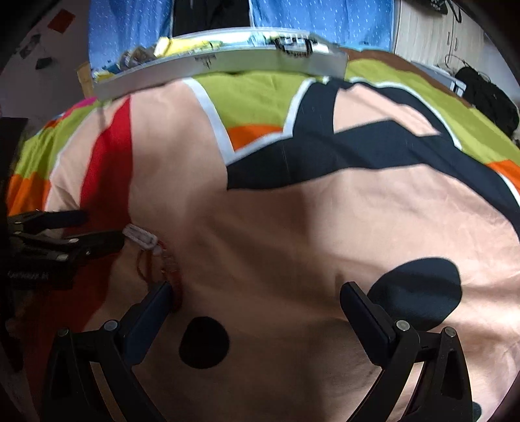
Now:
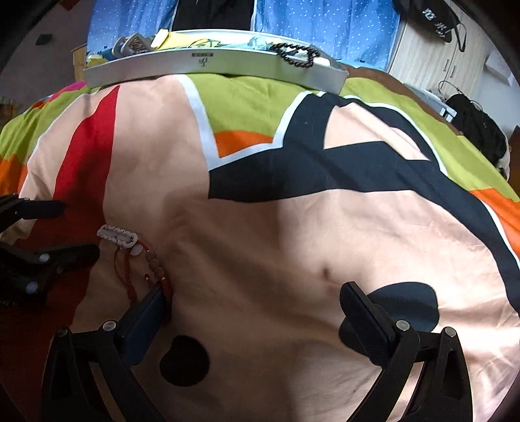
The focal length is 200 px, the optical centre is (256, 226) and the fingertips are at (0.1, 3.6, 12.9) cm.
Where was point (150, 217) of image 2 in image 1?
[173, 213]
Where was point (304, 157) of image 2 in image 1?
[315, 142]
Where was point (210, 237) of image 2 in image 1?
[230, 227]
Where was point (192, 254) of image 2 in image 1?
[212, 245]
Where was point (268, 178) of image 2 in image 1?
[283, 165]
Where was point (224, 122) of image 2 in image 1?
[235, 118]
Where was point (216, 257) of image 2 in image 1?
[236, 245]
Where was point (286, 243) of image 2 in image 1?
[303, 226]
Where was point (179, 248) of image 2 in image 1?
[199, 240]
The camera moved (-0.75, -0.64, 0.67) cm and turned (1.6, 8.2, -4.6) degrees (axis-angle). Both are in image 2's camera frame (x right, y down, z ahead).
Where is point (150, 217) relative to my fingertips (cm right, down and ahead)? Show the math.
Same point in image 1: (173, 213)
Lens distortion: too large to triangulate
Estimated depth ≈ 13.9 cm
Right of the camera ≈ -8.2 cm
Down from the camera ≈ -0.7 cm
From the fingertips = (right, down, depth) − fingertips = (-8.2, -0.7, 13.9) − (0.1, 3.6, 12.9) = (-8.3, -4.3, 1.0) cm
Would the fingertips close on that exact spot? no
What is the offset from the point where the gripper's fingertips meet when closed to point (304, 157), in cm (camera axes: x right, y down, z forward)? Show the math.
Same point in image 1: (315, 142)
Lens distortion: too large to triangulate
Estimated depth ≈ 15.2 cm
Right of the camera ≈ 3.8 cm
Down from the camera ≈ -5.6 cm
From the fingertips = (right, down, depth) − fingertips = (3.8, -5.6, 15.2) − (0.1, 3.6, 12.9) = (3.7, -9.2, 2.3) cm
Would the fingertips close on that exact spot? no
